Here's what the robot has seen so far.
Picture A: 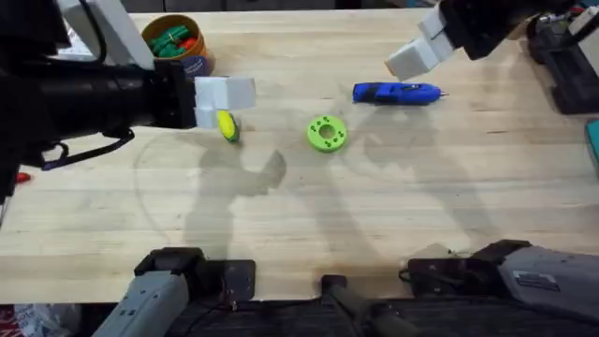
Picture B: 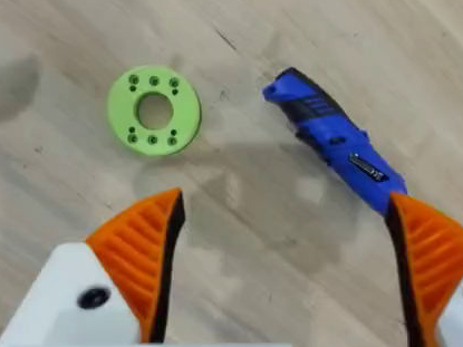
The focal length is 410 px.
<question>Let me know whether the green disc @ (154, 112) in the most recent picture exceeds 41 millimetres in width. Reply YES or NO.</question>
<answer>YES</answer>
